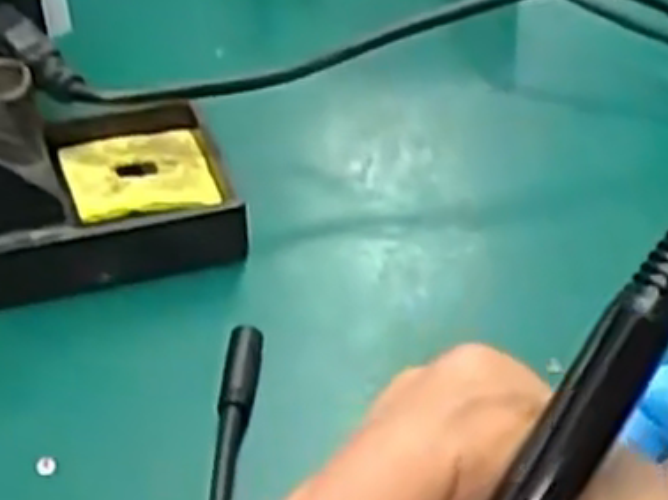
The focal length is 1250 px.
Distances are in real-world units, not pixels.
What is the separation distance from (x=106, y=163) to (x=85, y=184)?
0.015 metres

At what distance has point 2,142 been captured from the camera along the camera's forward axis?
1.283 ft

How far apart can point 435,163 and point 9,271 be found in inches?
6.90

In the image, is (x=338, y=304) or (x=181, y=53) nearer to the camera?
(x=338, y=304)

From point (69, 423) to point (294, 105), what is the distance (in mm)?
175

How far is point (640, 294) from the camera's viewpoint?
21.7 cm

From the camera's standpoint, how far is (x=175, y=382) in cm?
39.4

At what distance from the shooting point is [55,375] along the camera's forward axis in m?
0.395

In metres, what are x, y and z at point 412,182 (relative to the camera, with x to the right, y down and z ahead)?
(0.030, -0.026, 0.484)

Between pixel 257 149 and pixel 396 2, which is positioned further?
pixel 396 2

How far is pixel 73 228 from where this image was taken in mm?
410

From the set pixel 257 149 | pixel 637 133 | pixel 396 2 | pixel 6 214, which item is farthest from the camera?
pixel 396 2

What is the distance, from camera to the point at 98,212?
0.427 m

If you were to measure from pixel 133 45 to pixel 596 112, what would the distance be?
24.1 cm

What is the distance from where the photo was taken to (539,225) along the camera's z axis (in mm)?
473

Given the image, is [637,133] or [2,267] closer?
[2,267]

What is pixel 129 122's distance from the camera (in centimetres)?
46.4

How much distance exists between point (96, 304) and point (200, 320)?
1.42 inches

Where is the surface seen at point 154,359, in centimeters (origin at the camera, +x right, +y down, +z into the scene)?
(-5.7, 3.5, 39.9)

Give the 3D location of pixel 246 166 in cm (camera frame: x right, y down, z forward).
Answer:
(-3.2, -3.1, 46.1)

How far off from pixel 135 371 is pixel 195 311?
3.1 centimetres

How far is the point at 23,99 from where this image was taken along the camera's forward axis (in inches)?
15.62

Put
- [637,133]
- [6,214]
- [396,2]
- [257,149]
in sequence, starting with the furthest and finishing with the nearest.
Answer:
[396,2], [637,133], [257,149], [6,214]
